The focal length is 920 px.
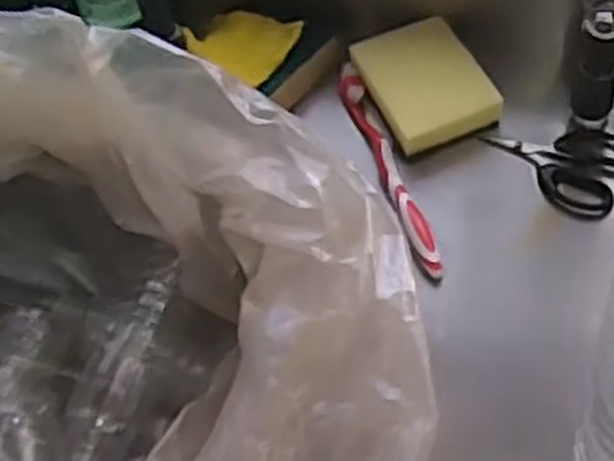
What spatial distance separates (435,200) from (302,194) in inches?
5.25

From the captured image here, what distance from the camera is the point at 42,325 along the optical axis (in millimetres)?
756

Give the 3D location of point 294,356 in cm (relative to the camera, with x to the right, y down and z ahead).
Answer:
(-0.6, 7.1, 52.7)

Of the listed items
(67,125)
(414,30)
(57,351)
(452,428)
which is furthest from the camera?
(57,351)

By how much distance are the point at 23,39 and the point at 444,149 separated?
0.949 feet

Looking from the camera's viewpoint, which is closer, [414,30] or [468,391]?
[468,391]

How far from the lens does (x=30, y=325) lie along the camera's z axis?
75.0 cm

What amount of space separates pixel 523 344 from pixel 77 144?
0.313 meters

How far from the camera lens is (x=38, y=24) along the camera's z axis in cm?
56.5

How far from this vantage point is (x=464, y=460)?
526mm

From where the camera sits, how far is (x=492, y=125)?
65.1cm

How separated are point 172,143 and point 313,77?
0.524 feet

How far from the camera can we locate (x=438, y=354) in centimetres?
57.3

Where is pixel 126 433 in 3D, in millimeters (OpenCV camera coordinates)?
(-129, 146, 692)

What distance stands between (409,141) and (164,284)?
239 millimetres

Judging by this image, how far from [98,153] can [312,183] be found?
0.159 m

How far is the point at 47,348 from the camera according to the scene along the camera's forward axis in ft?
2.501

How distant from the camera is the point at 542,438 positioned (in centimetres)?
52.5

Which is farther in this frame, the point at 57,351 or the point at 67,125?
the point at 57,351

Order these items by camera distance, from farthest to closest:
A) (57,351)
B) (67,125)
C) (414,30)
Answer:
(57,351) → (414,30) → (67,125)

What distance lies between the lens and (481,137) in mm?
649

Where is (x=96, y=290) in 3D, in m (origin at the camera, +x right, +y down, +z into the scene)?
(-0.186, 0.053, 0.843)

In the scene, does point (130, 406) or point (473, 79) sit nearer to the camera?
point (473, 79)
